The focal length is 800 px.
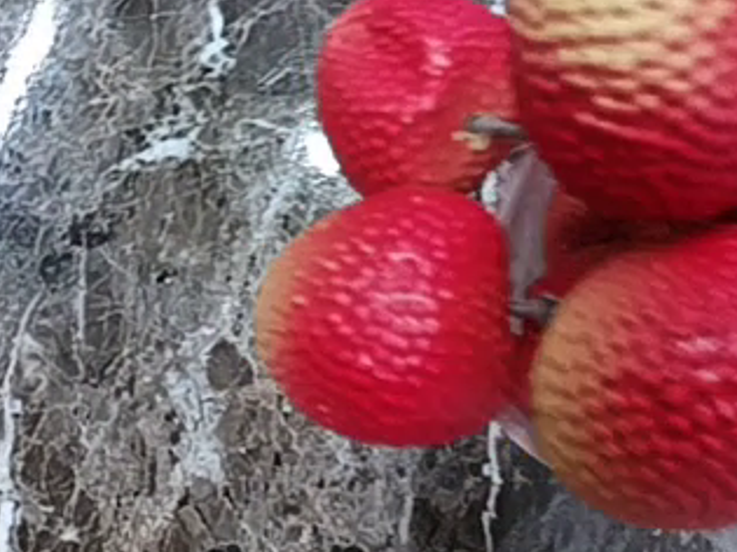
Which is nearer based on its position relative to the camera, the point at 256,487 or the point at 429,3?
the point at 429,3

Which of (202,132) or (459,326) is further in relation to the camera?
(202,132)

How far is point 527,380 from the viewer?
0.112 meters

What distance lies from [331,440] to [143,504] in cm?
6.7

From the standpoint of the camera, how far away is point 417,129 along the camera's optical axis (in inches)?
4.56

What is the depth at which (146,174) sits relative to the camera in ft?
0.882

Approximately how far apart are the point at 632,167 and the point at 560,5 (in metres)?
0.018

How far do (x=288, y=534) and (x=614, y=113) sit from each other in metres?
0.219

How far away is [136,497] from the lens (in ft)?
0.818

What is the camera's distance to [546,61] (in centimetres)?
8.0

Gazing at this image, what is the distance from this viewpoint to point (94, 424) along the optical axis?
249mm

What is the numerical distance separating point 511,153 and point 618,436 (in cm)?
5.2

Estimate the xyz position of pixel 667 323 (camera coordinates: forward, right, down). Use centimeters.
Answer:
(8.4, 3.3, 0.6)

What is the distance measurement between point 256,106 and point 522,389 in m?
0.200

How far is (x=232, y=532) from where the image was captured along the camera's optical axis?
25.7 cm

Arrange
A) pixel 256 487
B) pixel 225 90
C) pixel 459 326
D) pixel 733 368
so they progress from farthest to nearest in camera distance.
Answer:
pixel 225 90 > pixel 256 487 > pixel 459 326 > pixel 733 368

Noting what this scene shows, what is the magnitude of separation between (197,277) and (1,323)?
0.069 m

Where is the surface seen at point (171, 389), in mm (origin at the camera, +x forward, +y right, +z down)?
(259, -64, 38)

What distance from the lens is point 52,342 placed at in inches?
9.81

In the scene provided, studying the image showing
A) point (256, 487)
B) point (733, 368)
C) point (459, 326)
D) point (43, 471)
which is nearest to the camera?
point (733, 368)

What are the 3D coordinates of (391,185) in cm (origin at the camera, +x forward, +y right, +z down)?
(12.1, 0.4, -1.4)

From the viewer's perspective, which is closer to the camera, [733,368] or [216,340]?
[733,368]

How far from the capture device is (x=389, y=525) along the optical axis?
0.897 ft
